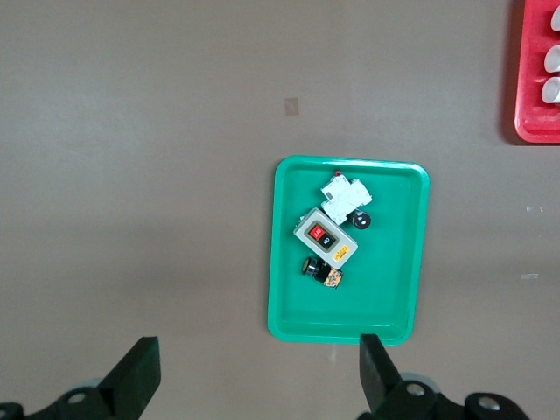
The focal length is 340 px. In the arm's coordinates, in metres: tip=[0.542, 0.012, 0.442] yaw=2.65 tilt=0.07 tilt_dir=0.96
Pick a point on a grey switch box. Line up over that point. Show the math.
Grey switch box: pixel (326, 238)
Going straight down, the gripper lands at: (278, 213)
Error right in the picture ~ 0.079 m
Error up in the picture ~ -0.041 m
Picture right, in the arm's axes = (cos(yaw), sin(yaw)) = (cos(2.65), sin(2.65)) = (-0.882, 0.472)
Picture up, in the arm's axes = (-sin(yaw), cos(yaw)) = (-0.472, -0.882)
Move = error right * picture right + error up * picture up = 0.079 * (-0.882, 0.472) + (-0.041) * (-0.472, -0.882) = (-0.050, 0.073) m
Goal = tip + move = (0.542, 0.012) + (-0.050, 0.073) = (0.492, 0.085) m
Distance to move = sqrt((-0.050)**2 + 0.073**2) = 0.088 m
Lined up before moving (within 0.02 m)? 0.088 >= 0.02, so no
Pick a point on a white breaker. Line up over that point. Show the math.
White breaker: pixel (345, 195)
Going straight down, the gripper lands at: (278, 213)
Error right in the picture ~ 0.111 m
Error up in the picture ~ 0.028 m
Picture right, in the arm's axes = (cos(yaw), sin(yaw)) = (cos(2.65), sin(2.65)) = (-0.882, 0.472)
Picture up, in the arm's axes = (-sin(yaw), cos(yaw)) = (-0.472, -0.882)
Move = error right * picture right + error up * picture up = 0.111 * (-0.882, 0.472) + 0.028 * (-0.472, -0.882) = (-0.111, 0.028) m
Goal = tip + move = (0.542, 0.012) + (-0.111, 0.028) = (0.431, 0.040) m
Distance to move = sqrt((-0.111)**2 + 0.028**2) = 0.114 m
Lined up before moving (within 0.02 m)? 0.114 >= 0.02, so no
